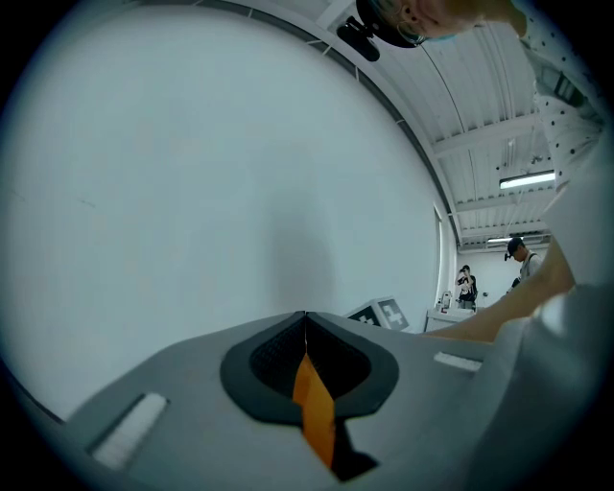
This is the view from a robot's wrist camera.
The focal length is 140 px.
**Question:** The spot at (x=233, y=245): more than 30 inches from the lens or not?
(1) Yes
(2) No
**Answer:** 2

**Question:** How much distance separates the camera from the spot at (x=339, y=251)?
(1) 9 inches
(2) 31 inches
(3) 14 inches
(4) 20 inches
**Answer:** 4

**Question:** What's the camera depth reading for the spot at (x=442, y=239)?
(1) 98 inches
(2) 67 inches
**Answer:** 1

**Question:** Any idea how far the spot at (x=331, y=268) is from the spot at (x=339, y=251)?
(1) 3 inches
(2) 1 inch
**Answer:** 1

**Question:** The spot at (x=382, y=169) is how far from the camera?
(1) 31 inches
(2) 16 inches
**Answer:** 1

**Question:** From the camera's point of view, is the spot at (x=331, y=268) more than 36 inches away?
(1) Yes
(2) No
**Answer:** 2

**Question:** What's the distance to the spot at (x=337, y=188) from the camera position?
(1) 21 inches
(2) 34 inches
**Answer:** 1

